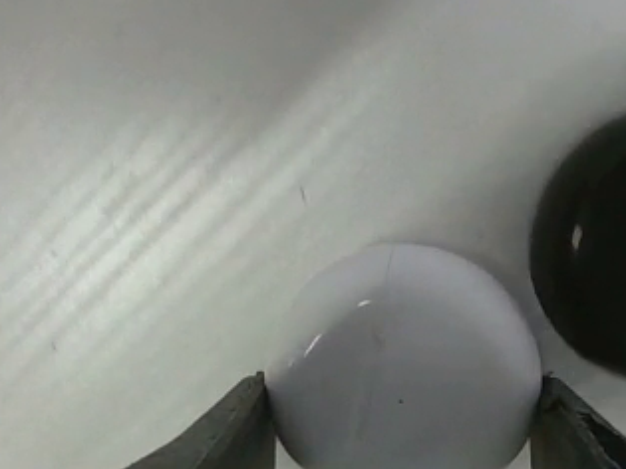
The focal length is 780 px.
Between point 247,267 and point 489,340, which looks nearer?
point 489,340

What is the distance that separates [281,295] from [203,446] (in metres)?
0.046

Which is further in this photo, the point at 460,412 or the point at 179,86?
the point at 179,86

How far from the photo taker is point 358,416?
4.92 inches

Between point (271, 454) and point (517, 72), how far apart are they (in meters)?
0.081

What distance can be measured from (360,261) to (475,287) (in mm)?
20

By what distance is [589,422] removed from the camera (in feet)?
0.362

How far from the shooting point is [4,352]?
0.518 ft

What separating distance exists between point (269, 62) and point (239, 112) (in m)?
0.010

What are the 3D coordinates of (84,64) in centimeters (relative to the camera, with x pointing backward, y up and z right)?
(-14.9, 3.0, -4.1)

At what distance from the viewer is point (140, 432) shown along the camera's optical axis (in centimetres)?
15.5

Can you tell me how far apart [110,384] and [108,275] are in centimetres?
2.2

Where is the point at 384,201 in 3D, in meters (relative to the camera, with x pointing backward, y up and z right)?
(-0.143, 0.006, 0.013)

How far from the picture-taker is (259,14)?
14.3cm

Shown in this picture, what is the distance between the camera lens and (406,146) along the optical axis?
14.2 cm

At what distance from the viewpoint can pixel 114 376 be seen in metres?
0.155

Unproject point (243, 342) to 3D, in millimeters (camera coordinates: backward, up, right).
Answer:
(-150, -21, -13)

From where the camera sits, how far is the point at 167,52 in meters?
0.146

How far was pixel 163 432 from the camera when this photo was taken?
0.155 meters

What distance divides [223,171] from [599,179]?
0.221ft

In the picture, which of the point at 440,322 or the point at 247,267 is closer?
the point at 440,322
